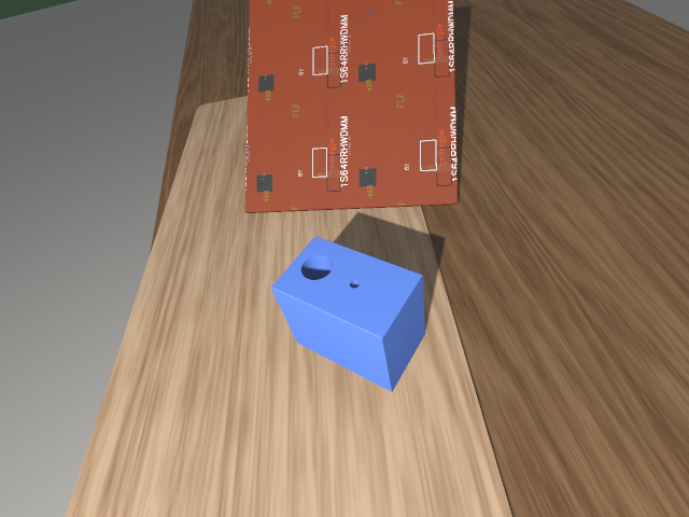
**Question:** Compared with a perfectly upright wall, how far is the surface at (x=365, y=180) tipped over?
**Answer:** Roughly 54°.

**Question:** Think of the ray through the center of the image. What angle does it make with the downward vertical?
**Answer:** Roughly 43°.

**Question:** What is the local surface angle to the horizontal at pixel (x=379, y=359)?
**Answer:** Roughly 90°.

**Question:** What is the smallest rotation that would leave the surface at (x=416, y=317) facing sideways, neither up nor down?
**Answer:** Roughly 0°.

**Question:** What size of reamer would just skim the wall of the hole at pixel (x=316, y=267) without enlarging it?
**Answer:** Roughly 0.02 m.

